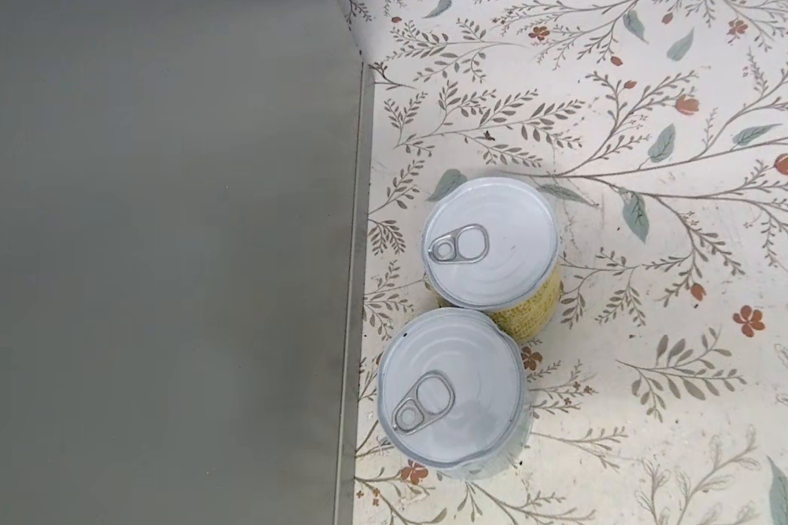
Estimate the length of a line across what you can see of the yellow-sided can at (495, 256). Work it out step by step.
Physical size: about 7.2 cm
Edge pixels: (467, 308), (533, 188)
Apparent size = sqrt((533 - 467)^2 + (308 - 188)^2) = 137 px
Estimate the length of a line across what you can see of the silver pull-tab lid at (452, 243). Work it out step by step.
Physical size: about 3.3 cm
Edge pixels: (428, 244), (489, 242)
Apparent size = sqrt((489 - 428)^2 + (244 - 242)^2) = 61 px
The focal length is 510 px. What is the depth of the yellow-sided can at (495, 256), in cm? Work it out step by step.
Depth = focal length * physical size / apparent size = 510 * 7.2 / 137 = 26.8 cm
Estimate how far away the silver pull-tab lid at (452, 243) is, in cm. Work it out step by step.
Depth = focal length * physical size / apparent size = 510 * 3.3 / 61 = 27.6 cm
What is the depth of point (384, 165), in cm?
38.0
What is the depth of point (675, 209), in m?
0.325
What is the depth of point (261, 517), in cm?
21.2
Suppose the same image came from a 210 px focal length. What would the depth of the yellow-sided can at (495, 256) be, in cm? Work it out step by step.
Depth = focal length * physical size / apparent size = 210 * 7.2 / 137 = 11.0 cm
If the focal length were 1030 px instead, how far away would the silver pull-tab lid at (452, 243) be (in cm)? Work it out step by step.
Depth = focal length * physical size / apparent size = 1030 * 3.3 / 61 = 55.7 cm
